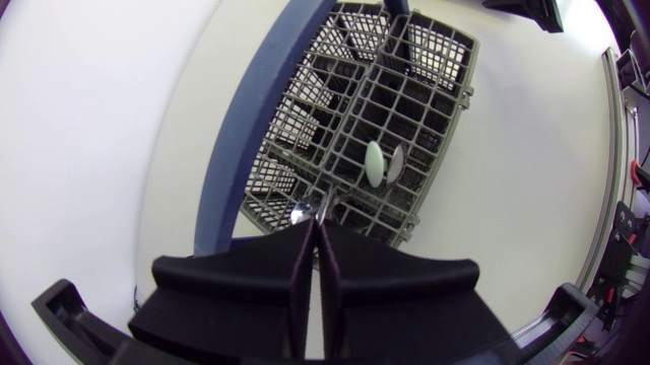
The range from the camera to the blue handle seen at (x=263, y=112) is 0.075 m.
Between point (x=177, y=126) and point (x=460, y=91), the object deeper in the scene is point (x=177, y=126).
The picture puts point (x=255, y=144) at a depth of 0.078 m.
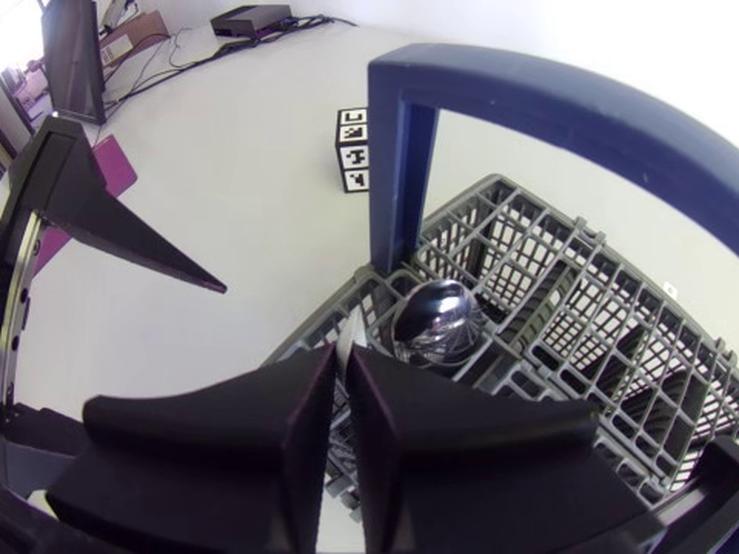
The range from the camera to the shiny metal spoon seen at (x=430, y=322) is 0.114 m.
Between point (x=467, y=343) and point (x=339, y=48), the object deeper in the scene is point (x=339, y=48).
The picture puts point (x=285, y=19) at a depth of 0.658 m.
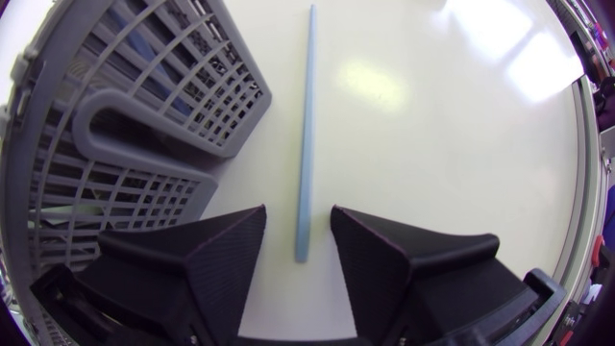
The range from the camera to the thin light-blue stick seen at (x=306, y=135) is 0.124 m.
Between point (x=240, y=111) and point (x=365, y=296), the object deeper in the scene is point (x=240, y=111).
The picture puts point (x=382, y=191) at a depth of 0.113 m.
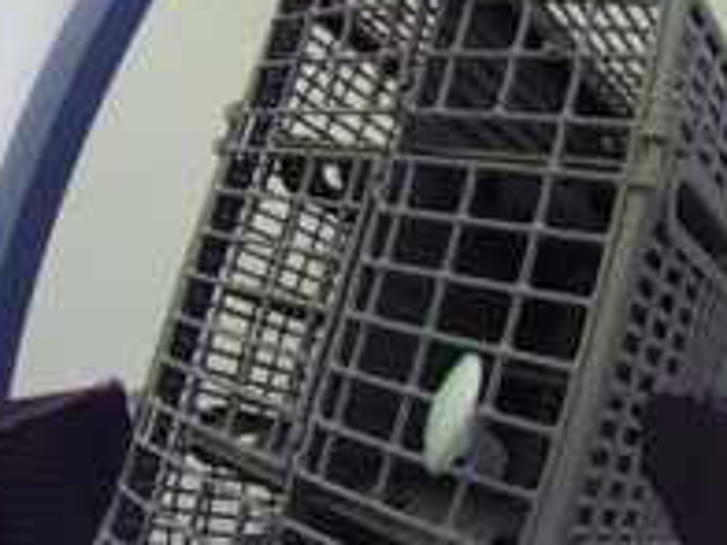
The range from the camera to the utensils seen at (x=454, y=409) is 0.161 m.
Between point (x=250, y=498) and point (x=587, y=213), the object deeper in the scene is point (x=250, y=498).
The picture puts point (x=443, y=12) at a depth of 0.225 m.
